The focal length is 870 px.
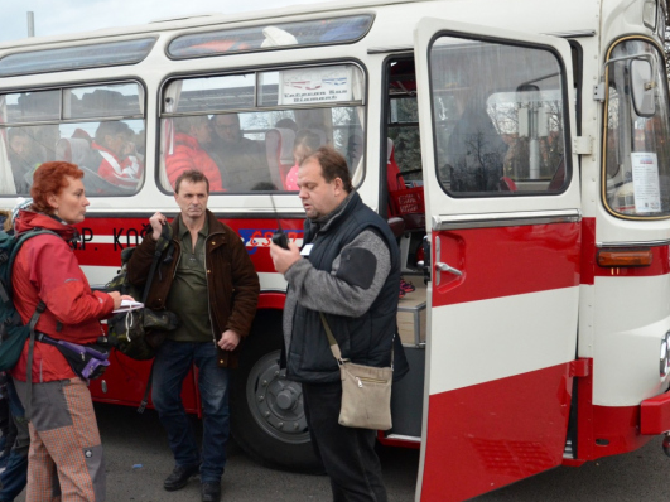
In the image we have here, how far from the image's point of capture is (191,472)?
5152mm

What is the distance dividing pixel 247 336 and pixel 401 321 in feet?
3.12

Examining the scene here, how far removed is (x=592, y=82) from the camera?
173 inches

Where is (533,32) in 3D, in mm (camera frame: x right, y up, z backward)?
(1014, 1119, -4455)

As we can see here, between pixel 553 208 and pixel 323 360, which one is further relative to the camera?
pixel 553 208

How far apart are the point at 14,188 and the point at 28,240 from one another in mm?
2734

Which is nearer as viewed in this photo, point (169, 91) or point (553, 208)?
point (553, 208)

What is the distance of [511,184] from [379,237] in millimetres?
1039

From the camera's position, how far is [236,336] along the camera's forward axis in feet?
15.5

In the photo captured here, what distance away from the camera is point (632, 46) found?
448 cm

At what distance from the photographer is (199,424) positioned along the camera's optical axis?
6415mm

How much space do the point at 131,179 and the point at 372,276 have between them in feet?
8.64

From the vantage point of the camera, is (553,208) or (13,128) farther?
(13,128)

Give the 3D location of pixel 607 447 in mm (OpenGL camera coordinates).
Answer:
(1409, -1015, -4454)

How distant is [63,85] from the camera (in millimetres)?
5833

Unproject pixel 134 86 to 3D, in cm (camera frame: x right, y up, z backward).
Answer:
(-129, 106, -560)

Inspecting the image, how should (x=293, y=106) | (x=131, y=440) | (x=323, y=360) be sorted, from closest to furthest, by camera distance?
(x=323, y=360) → (x=293, y=106) → (x=131, y=440)

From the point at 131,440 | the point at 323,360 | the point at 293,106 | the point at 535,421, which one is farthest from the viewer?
the point at 131,440

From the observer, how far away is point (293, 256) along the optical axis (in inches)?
138

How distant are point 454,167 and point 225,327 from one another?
1.59 m

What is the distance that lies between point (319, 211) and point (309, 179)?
5.7 inches

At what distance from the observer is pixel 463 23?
13.0ft

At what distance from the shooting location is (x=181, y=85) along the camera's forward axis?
5455 millimetres
